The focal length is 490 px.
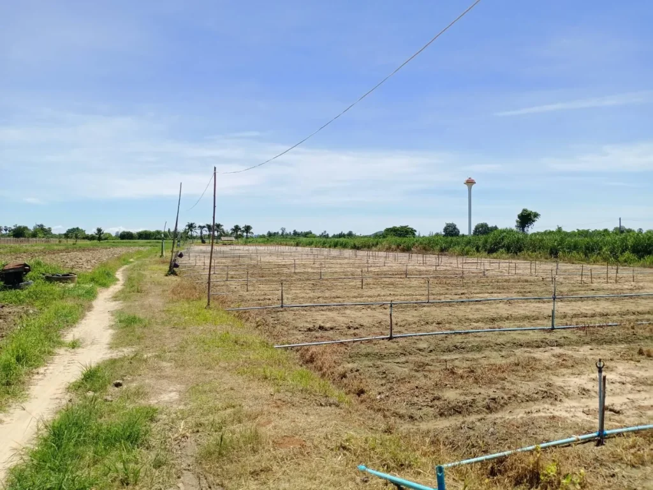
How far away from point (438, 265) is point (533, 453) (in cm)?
3105

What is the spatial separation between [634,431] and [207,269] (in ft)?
93.6

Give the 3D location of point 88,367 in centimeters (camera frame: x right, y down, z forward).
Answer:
(-398, 206, 820)

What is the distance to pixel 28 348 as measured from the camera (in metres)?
9.17

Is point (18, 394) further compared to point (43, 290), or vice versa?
point (43, 290)

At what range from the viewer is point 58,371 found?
8.51 m

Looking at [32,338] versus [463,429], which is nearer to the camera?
[463,429]

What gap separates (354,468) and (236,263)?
35.7m

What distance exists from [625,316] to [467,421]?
966cm

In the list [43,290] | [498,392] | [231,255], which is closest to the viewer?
[498,392]

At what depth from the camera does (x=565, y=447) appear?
17.0ft

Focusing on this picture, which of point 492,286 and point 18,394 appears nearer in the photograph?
point 18,394

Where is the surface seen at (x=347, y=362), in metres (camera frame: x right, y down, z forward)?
(0.38, 2.14, 8.91)

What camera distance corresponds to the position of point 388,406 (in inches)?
263

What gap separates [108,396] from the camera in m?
6.93

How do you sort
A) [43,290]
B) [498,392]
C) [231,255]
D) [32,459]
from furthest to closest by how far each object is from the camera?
[231,255]
[43,290]
[498,392]
[32,459]

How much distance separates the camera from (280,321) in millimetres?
13047

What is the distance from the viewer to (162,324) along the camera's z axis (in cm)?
1237

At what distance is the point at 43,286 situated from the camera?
18969 millimetres

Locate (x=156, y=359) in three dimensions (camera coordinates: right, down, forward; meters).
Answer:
(-3.11, 2.09, 8.93)

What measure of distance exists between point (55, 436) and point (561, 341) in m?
9.56

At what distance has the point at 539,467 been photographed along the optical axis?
4668 mm

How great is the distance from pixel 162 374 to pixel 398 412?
13.0 feet
